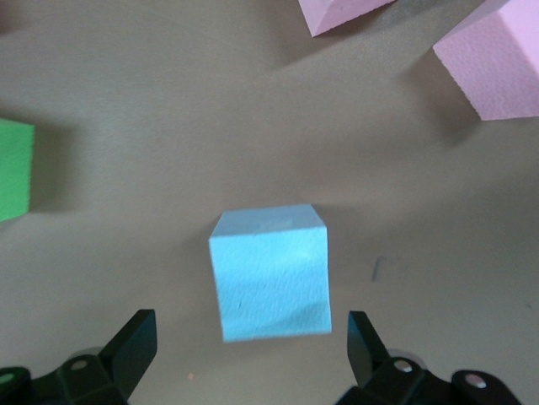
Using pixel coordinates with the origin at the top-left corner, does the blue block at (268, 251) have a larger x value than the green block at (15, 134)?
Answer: yes
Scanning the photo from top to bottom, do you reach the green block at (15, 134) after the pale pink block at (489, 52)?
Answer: yes
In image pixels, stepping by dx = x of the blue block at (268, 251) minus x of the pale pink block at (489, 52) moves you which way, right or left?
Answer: left
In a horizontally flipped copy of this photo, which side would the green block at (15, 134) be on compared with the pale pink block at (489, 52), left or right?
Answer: right
